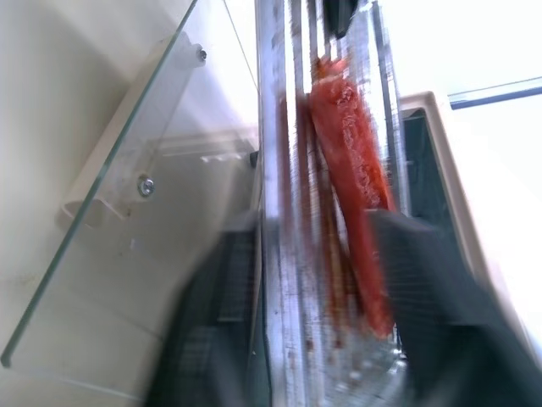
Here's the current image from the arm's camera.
point (496, 282) depth (from camera): 17 centimetres
point (284, 345) depth (from camera): 9 centimetres
point (217, 264) depth (from camera): 8 centimetres
point (506, 287) depth (from camera): 17 centimetres
